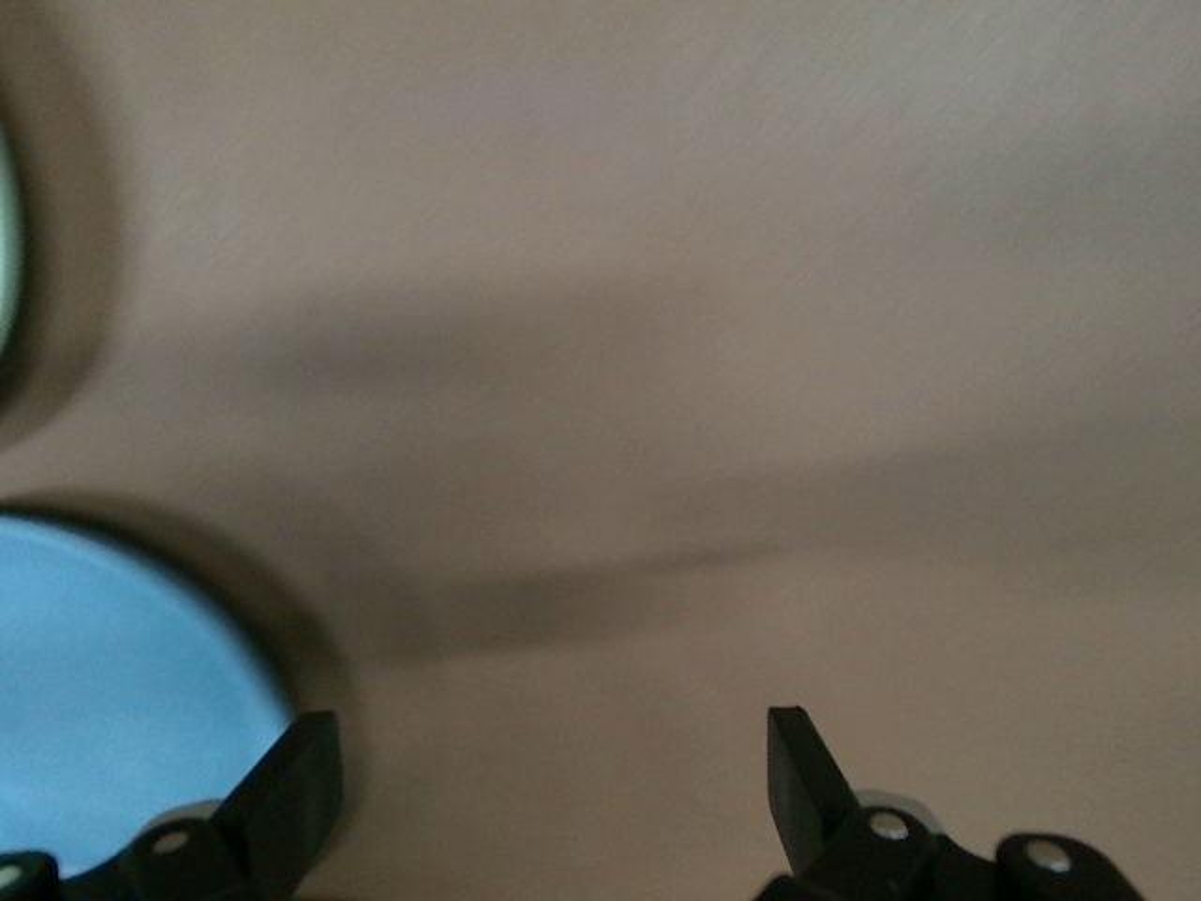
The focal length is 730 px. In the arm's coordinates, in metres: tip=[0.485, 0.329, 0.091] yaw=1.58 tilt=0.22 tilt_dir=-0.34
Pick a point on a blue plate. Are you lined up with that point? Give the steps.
Blue plate: pixel (139, 704)
Spot straight below the gripper: (591, 541)
Offset right in the picture ≈ -0.174 m
Offset up in the picture ≈ -0.068 m
Picture right, in the arm's axes = (cos(yaw), sin(yaw)) = (cos(1.58), sin(1.58)) = (-0.009, 1.000)
Picture up, in the arm's axes = (-sin(yaw), cos(yaw)) = (-1.000, -0.009)
Move = offset right × picture right + offset up × picture up = -0.174 × (-0.009, 1.000) + (-0.068) × (-1.000, -0.009) = (0.070, -0.173) m
New position = tip + move = (0.485, 0.329) + (0.070, -0.173) = (0.555, 0.156) m
Length of the move = √(0.070² + (-0.173)²) = 0.187 m
Lined up (within 0.02 m)? 0.187 ≥ 0.02, so no
